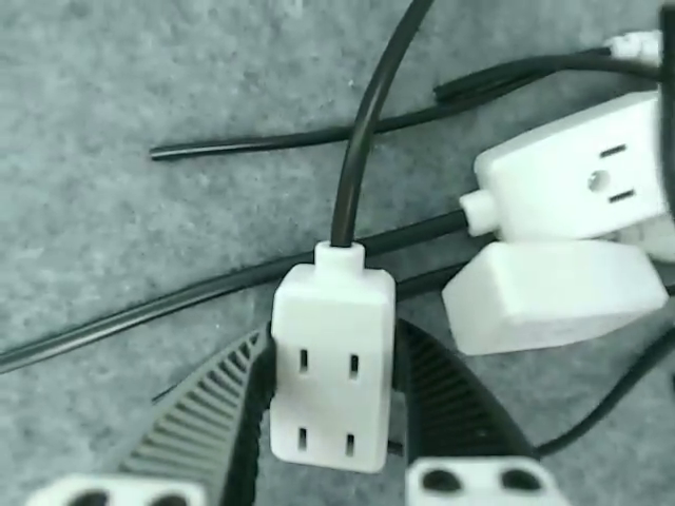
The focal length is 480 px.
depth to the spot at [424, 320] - 129mm
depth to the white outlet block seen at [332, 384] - 110mm
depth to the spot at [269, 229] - 117mm
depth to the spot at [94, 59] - 103mm
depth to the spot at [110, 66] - 103mm
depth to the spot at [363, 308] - 104mm
